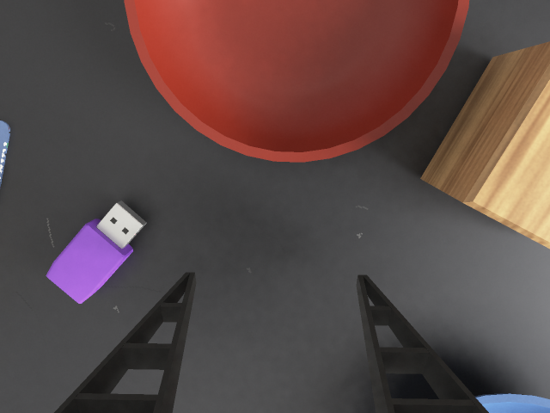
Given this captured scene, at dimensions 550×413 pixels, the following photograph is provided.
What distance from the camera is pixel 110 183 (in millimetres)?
164

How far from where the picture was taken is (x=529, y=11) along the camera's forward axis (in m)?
0.146

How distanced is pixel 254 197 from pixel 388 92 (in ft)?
0.186

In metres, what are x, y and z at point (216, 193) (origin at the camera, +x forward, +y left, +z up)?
(0.163, 0.021, 0.005)

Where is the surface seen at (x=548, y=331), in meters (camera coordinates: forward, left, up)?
(0.167, -0.100, -0.045)

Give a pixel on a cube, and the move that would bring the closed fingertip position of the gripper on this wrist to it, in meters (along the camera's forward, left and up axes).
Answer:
(503, 144), offset (-0.041, -0.055, 0.039)

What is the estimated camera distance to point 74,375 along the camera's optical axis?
7.13 inches

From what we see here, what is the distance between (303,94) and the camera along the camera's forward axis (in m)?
0.150

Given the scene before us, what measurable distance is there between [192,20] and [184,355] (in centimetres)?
12.1

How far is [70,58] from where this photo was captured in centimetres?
15.6

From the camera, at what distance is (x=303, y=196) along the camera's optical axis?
162 millimetres

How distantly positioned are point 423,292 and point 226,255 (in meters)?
0.073

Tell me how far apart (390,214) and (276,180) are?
42mm

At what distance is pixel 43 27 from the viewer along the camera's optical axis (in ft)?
0.507

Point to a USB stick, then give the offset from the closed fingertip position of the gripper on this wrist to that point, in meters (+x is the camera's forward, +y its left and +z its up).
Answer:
(95, 252), offset (0.006, 0.062, 0.008)

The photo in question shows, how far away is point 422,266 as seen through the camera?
0.165m
